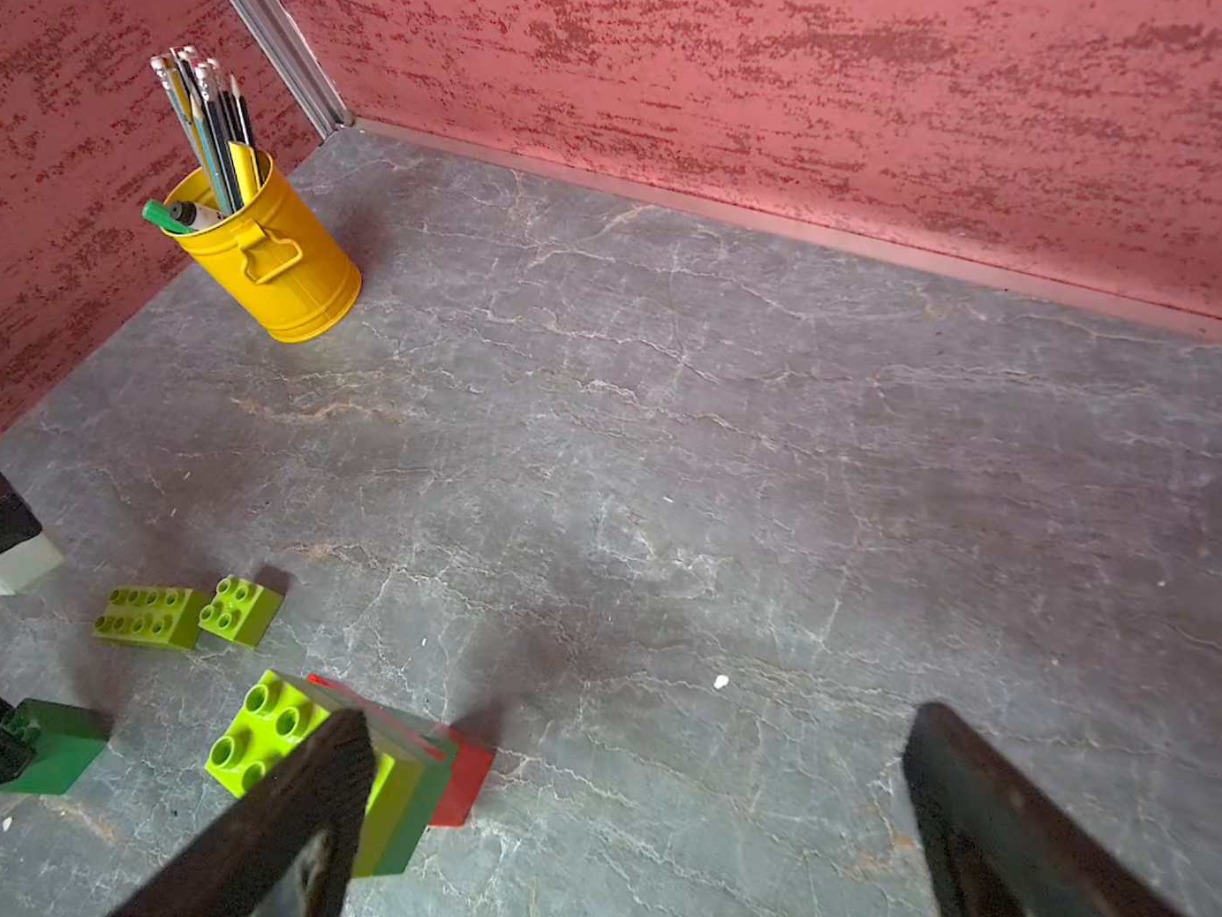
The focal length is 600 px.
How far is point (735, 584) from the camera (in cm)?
32.1
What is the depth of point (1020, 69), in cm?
30.6
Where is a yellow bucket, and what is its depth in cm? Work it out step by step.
Position in the image: (272, 255)
Edge pixels: (231, 294), (318, 221)
Apparent span = √((318 − 231)² + (294 − 221)²) = 114 px
True span ≈ 8.5 cm
Distance = focal length × true span / apparent span = 600 × 8.5 / 114 = 44.7 cm
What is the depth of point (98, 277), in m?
0.631
